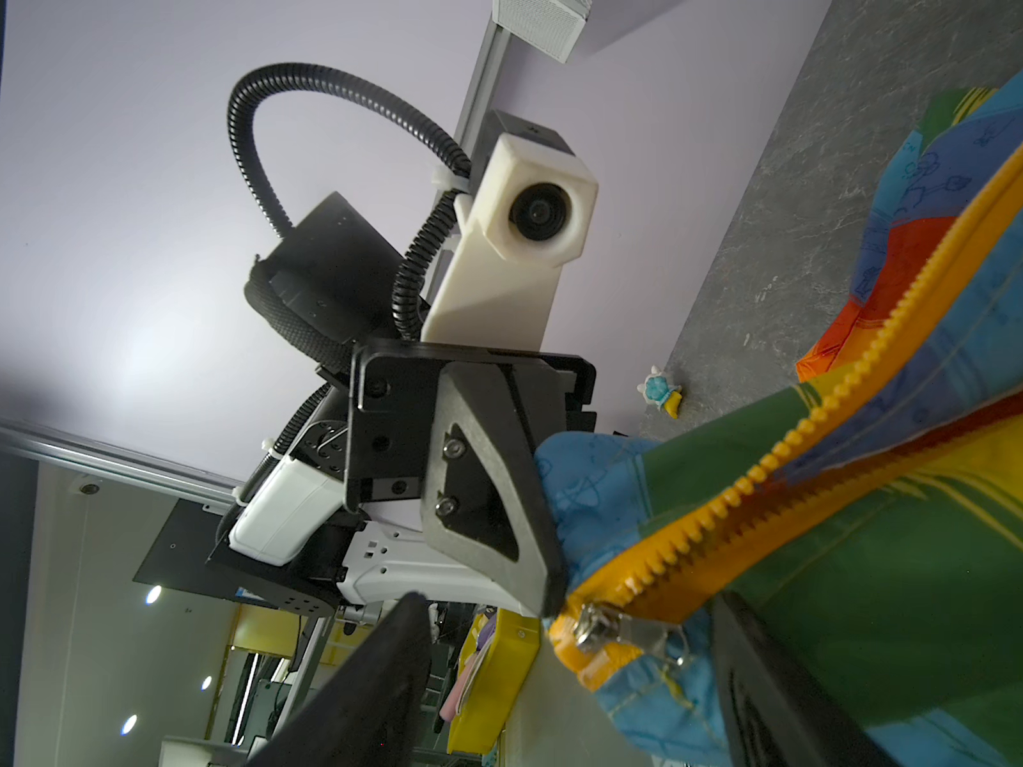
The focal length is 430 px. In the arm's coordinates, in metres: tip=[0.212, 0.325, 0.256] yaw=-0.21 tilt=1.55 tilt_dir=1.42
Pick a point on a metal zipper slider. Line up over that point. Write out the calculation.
Metal zipper slider: pixel (596, 624)
Where the gripper would land: (593, 624)
Offset right in the image: about 0.001 m
Offset up in the image: about -0.001 m
Image right, in the arm's axes = (cos(yaw), sin(yaw)) = (cos(-0.21), sin(-0.21)) = (0.978, -0.208)
Image up, in the arm's axes = (-sin(yaw), cos(yaw)) = (0.208, 0.978)
Move = offset right * image right + offset up * image up = 0.001 * (0.978, -0.208) + (-0.001) * (0.208, 0.978) = (0.001, -0.001) m
Goal = tip + move = (0.212, 0.325) + (0.001, -0.001) = (0.213, 0.324) m
Distance to move = sqrt(0.001^2 + (-0.001)^2) = 0.001 m
Lined up before the move (within 0.02 m)? 0.001 < 0.02, so yes
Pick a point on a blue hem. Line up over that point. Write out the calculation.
Blue hem: pixel (587, 491)
Where the gripper would land: (593, 624)
Offset right in the image: about 0.008 m
Offset up in the image: about 0.028 m
Image right, in the arm's axes = (cos(yaw), sin(yaw)) = (cos(-0.21), sin(-0.21)) = (0.978, -0.208)
Image up, in the arm's axes = (-sin(yaw), cos(yaw)) = (0.208, 0.978)
Move = offset right * image right + offset up * image up = 0.008 * (0.978, -0.208) + 0.028 * (0.208, 0.978) = (0.014, 0.026) m
Goal = tip + move = (0.212, 0.325) + (0.014, 0.026) = (0.226, 0.351) m
Distance to move = sqrt(0.014^2 + 0.026^2) = 0.030 m
Lined up before the move (within 0.02 m)? 0.030 >= 0.02, so no
